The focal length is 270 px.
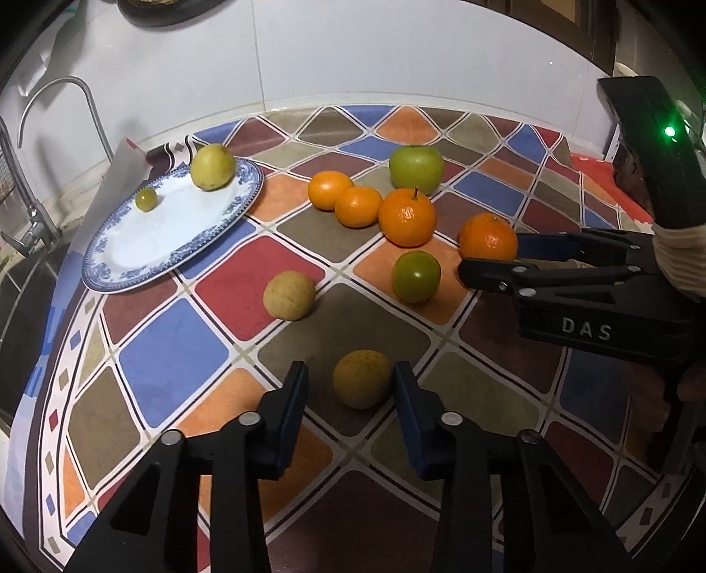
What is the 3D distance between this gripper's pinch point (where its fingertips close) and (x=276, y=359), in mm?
38

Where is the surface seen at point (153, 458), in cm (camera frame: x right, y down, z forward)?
(-5.5, 4.5, 5.1)

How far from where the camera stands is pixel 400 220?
166 mm

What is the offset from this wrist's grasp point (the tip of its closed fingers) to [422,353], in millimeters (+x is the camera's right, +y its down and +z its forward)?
(38, -7, 6)

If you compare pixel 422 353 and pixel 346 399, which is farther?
pixel 422 353

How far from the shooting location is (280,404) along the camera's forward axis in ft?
0.284

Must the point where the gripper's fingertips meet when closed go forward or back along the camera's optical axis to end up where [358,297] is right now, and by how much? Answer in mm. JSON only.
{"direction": "forward", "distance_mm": 29}

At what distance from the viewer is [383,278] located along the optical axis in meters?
0.168

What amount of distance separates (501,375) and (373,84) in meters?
0.396

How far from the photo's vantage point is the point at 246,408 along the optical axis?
119mm

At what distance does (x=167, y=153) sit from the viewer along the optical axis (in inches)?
11.84

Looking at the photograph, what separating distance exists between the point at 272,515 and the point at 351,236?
17.9 cm

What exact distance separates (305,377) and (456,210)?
0.190m

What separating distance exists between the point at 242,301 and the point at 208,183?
0.522 ft

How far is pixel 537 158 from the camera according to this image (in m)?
0.327

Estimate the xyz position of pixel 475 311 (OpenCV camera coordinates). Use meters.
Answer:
(0.076, 0.007, 0.151)

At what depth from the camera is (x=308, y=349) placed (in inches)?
5.49

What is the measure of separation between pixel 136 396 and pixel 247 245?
0.133 meters

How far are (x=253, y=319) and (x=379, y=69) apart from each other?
37.6cm

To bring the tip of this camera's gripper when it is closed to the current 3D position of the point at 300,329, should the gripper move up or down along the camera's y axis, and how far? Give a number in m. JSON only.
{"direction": "up", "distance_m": 0.018}

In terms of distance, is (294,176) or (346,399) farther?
(294,176)

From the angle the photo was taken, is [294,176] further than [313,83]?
No

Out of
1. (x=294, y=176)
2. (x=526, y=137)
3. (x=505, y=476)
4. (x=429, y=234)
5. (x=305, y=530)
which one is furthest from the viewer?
(x=526, y=137)

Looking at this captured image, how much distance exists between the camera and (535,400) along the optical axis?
11.5 centimetres

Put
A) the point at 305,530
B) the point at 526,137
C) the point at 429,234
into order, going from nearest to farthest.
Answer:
the point at 305,530
the point at 429,234
the point at 526,137

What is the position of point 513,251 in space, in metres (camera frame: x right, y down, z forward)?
(0.107, -0.031, 0.152)

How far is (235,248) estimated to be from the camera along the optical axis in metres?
0.188
